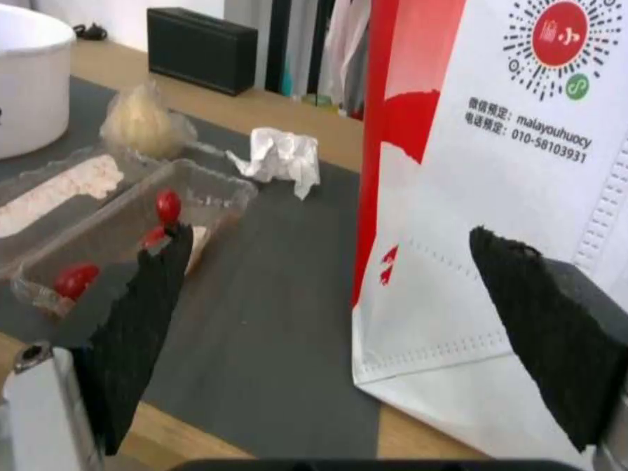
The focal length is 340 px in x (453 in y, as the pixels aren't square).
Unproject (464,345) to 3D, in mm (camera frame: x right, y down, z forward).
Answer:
(92, 50, 211)

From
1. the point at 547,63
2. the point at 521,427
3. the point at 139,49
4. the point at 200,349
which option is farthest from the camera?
the point at 139,49

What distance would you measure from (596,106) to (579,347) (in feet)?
0.41

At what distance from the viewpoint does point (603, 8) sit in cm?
15.6

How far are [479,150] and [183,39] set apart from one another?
67.8 cm

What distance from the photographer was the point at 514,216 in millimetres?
184

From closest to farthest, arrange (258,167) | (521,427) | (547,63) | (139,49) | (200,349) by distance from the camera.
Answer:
(547,63)
(521,427)
(200,349)
(258,167)
(139,49)

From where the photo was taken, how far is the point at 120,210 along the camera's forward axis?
0.30 metres

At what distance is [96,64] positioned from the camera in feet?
2.30

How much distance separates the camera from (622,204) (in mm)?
165

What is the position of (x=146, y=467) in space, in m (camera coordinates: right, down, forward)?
(-0.101, 0.105, 0.203)

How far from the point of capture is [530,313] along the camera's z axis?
9.9 centimetres

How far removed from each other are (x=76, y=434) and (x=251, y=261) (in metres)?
0.27

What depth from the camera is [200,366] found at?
0.785ft

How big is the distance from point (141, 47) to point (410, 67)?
87.1cm

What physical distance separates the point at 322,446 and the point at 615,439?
0.17 m

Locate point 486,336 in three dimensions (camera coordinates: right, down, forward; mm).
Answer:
(102, 45, 204)

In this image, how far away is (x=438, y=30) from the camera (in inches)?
7.51

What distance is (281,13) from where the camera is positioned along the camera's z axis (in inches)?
34.32

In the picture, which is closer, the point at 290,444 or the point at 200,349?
the point at 290,444

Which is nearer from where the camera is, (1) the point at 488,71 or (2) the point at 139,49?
(1) the point at 488,71

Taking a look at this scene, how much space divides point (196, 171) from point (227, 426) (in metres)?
0.23

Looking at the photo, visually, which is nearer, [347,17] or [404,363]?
[404,363]
